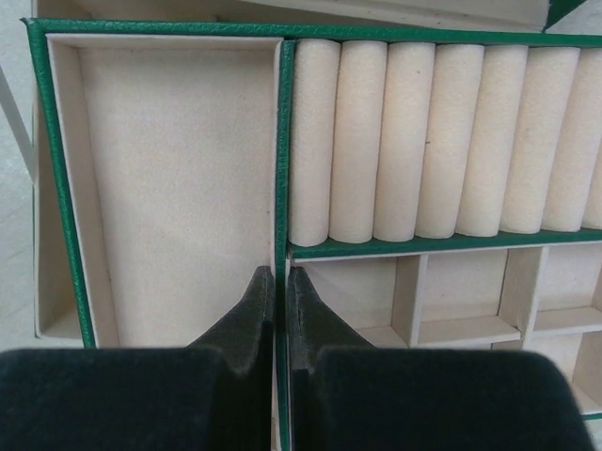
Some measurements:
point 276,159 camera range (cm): 12.4
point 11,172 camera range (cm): 23.3
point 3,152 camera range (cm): 23.0
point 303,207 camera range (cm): 12.9
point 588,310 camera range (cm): 17.2
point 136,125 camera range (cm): 12.9
